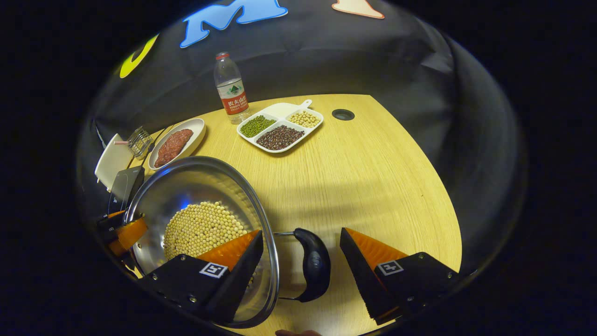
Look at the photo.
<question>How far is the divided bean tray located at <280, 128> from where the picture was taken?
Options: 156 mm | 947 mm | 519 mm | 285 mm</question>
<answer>285 mm</answer>
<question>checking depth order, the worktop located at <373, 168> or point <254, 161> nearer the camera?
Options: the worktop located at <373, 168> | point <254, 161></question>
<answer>the worktop located at <373, 168></answer>
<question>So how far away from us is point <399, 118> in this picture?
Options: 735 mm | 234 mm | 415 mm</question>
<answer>415 mm</answer>
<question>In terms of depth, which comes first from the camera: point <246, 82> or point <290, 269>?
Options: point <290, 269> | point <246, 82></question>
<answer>point <290, 269></answer>
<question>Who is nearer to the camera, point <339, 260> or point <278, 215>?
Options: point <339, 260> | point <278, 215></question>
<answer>point <339, 260></answer>
